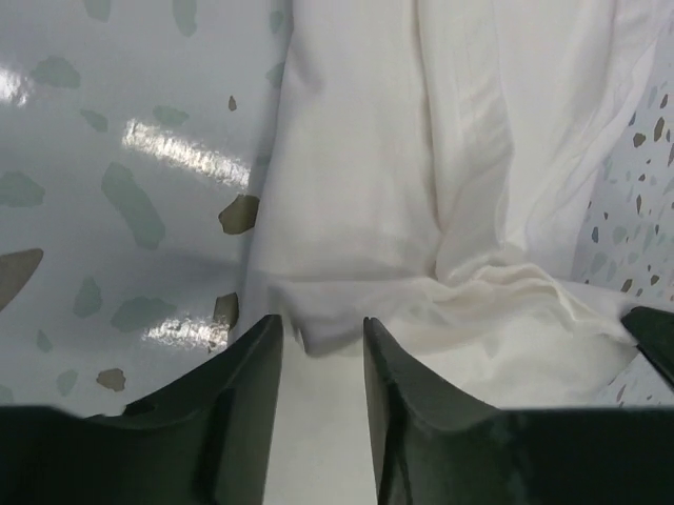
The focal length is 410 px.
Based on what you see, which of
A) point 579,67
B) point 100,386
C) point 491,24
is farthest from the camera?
point 579,67

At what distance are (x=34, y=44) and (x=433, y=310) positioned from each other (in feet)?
0.593

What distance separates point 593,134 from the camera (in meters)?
0.232

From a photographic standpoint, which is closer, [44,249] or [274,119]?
[44,249]

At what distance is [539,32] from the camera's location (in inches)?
8.67

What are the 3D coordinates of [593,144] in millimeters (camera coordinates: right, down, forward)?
(146, -65, 238)

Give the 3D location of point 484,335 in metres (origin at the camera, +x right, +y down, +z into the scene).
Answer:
(0.075, 0.042, 0.219)

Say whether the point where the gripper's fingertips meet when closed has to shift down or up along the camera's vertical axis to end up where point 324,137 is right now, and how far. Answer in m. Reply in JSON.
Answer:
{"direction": "up", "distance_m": 0.073}

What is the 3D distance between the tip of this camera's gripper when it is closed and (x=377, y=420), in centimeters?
5.6

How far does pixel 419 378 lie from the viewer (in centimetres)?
8.9

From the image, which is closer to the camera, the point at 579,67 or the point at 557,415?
the point at 557,415

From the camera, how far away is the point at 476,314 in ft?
0.684

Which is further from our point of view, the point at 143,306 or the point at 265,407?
the point at 143,306

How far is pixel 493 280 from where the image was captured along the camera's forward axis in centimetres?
21.5

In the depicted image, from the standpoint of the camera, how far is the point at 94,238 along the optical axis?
5.48 inches

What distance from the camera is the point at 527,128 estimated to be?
214mm

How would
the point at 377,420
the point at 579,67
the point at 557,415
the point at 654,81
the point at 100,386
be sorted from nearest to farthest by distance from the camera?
1. the point at 557,415
2. the point at 377,420
3. the point at 100,386
4. the point at 579,67
5. the point at 654,81

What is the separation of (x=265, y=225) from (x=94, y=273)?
0.063m

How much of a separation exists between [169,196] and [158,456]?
118 mm

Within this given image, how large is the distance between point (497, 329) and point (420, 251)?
0.061 m

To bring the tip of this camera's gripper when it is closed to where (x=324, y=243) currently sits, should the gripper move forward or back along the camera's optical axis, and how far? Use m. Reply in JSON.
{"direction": "forward", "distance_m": 0.029}

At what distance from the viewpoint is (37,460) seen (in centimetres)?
3.3

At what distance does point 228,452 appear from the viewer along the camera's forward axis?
77mm

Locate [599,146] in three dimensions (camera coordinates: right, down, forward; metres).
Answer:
(0.153, -0.065, 0.243)

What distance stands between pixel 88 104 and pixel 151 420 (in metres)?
0.113

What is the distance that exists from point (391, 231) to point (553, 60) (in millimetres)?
138

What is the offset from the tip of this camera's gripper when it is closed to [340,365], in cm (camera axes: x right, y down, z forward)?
(0.7, 3.1, 5.8)
